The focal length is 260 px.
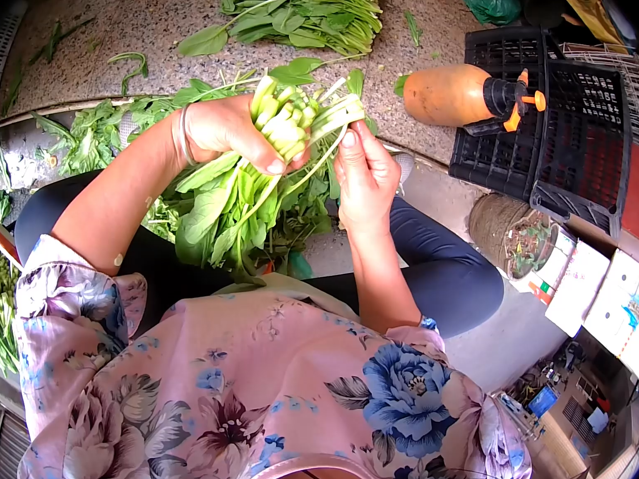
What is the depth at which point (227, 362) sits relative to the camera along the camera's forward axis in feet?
0.508

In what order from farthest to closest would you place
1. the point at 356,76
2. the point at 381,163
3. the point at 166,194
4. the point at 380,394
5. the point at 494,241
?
the point at 494,241 → the point at 356,76 → the point at 166,194 → the point at 381,163 → the point at 380,394

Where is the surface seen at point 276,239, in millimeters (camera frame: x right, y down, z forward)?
(-87, 0, 511)

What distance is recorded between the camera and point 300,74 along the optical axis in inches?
16.89

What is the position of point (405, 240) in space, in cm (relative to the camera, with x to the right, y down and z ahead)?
(17.6, 0.1, 50.4)

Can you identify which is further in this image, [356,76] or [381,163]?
[356,76]

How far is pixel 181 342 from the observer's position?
0.513 feet

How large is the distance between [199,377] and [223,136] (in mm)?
168

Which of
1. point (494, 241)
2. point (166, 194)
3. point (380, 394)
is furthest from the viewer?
point (494, 241)

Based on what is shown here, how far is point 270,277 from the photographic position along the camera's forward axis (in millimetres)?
361

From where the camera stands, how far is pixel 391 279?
0.949ft

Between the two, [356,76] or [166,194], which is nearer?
[166,194]

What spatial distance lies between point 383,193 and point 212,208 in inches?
6.40

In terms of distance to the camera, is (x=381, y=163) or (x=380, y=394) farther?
(x=381, y=163)

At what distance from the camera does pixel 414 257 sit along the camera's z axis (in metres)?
0.485

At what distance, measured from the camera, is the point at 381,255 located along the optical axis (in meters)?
0.268

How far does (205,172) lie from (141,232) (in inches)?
6.94

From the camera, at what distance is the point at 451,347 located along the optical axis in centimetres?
147.0

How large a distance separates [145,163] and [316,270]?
0.733 metres

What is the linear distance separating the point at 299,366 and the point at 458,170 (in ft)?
2.099

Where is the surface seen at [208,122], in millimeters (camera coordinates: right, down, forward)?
(-83, -90, 166)

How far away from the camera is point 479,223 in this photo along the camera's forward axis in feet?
2.682

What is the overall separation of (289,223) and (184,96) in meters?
0.349
